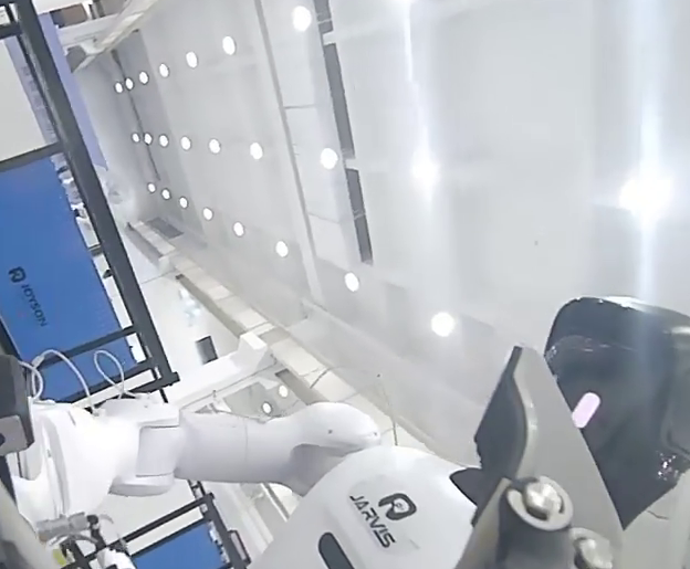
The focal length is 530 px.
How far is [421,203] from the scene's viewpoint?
19.639 ft

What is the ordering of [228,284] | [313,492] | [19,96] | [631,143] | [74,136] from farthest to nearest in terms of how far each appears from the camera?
[228,284]
[631,143]
[19,96]
[74,136]
[313,492]

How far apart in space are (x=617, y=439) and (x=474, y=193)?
17.146 ft

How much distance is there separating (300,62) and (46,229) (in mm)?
4319

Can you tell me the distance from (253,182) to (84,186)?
21.718 feet

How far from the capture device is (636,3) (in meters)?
4.21

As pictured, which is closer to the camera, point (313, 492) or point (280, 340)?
point (313, 492)

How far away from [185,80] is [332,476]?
7968 millimetres

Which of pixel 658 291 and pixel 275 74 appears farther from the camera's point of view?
pixel 275 74

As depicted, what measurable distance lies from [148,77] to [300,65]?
2.61 meters

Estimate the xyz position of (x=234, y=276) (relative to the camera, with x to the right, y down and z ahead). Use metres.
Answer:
(-1.648, -0.123, 7.896)

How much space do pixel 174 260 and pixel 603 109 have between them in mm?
5244

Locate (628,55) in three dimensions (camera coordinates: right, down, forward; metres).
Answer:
(2.097, -1.699, 4.377)

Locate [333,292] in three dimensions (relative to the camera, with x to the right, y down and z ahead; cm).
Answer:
(-15.9, 10.5, 713.8)

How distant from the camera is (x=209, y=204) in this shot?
806.4 centimetres

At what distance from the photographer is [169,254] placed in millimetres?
7274

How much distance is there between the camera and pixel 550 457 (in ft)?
0.33

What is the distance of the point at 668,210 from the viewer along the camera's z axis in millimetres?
4600

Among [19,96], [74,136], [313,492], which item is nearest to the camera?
[313,492]

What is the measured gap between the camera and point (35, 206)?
2679 mm

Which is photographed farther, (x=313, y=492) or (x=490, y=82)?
(x=490, y=82)

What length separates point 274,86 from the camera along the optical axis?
6.58 meters

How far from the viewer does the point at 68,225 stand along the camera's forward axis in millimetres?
2793
